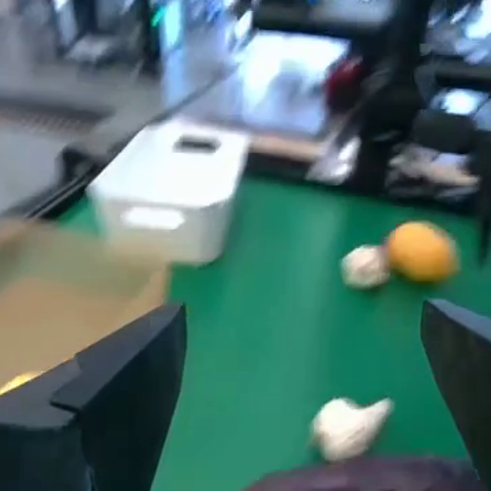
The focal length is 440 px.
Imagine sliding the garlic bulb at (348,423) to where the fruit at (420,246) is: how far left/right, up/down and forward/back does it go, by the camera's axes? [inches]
right by 4.3in / up by 4.8in / forward by 6.6in
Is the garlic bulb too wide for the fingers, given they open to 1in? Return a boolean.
true
